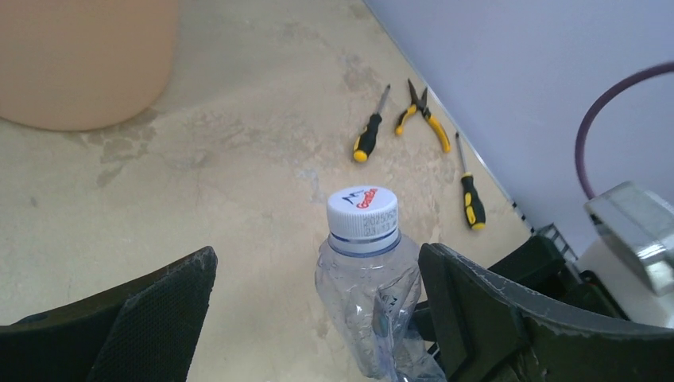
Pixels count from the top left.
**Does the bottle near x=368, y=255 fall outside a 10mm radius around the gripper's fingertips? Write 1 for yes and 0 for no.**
1

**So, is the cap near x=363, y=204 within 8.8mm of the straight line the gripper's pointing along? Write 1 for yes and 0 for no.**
0

